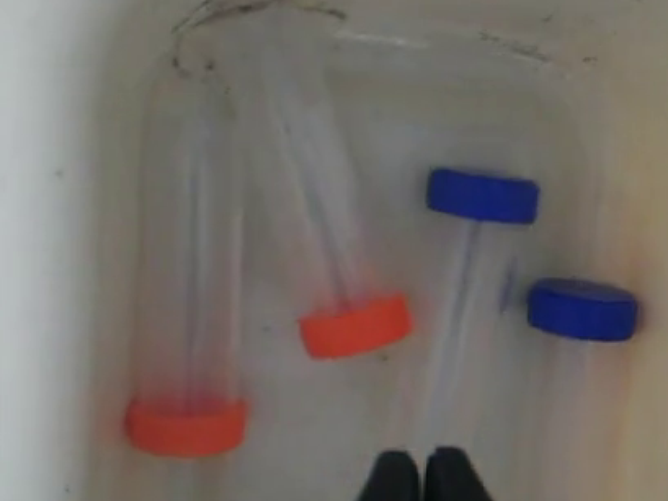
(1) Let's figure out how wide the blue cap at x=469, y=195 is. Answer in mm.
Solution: 15 millimeters.
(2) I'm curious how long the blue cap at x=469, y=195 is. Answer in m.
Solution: 0.036 meters.
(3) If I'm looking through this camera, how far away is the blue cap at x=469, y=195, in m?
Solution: 0.250 meters.
